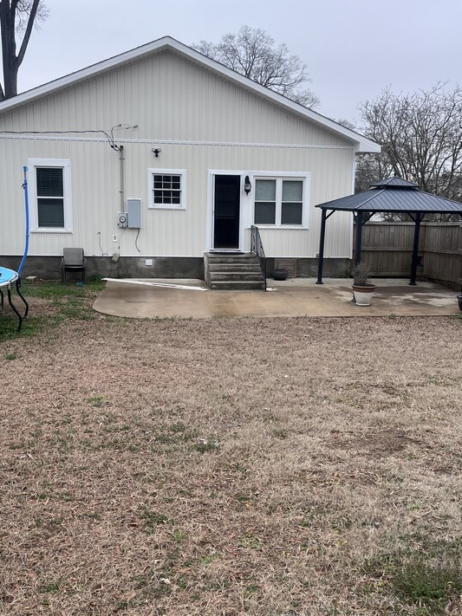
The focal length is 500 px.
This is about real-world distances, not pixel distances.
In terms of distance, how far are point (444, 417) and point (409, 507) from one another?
1562 millimetres

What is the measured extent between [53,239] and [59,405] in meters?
7.98

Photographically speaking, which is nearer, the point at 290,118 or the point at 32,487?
the point at 32,487

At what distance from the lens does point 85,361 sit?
5747mm

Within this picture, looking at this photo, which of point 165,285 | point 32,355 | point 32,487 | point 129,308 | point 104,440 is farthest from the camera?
point 165,285

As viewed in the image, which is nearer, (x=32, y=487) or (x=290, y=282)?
(x=32, y=487)

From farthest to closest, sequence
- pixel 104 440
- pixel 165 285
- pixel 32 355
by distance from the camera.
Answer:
pixel 165 285
pixel 32 355
pixel 104 440

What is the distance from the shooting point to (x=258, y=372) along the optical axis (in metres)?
5.50

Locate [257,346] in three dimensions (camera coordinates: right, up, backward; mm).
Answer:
(351, -498, -6629)

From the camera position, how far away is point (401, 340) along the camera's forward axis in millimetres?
7155

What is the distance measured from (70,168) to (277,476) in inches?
390

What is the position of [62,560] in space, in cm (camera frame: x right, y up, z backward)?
(-84, -126, -253)

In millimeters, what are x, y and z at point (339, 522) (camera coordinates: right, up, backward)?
(611, -1213, -2890)

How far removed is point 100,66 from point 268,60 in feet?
75.3

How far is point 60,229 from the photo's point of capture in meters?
11.6

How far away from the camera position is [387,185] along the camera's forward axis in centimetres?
1072

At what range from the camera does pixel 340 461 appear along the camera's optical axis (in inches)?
141

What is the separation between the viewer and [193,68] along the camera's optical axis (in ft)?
37.2

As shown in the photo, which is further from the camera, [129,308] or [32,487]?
[129,308]

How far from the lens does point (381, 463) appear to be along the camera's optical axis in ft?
11.7

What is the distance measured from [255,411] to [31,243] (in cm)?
888

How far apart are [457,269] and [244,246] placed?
5031 millimetres

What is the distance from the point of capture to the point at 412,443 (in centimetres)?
390
